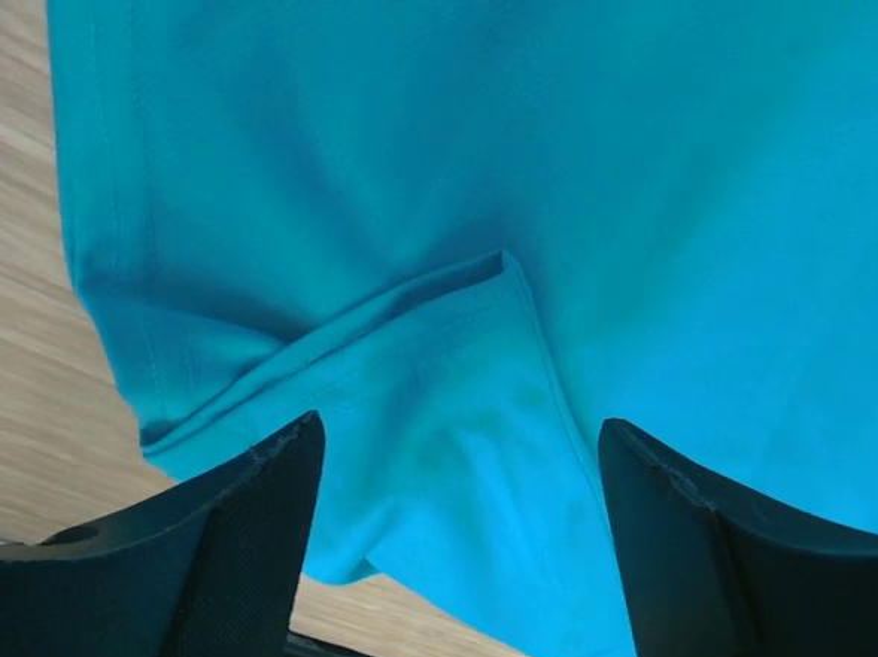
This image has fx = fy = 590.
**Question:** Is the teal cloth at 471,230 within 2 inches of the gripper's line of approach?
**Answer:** Yep.

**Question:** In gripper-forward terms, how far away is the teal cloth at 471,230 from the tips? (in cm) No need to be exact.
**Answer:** Approximately 5 centimetres.

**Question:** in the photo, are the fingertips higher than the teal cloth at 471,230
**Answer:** Nope.

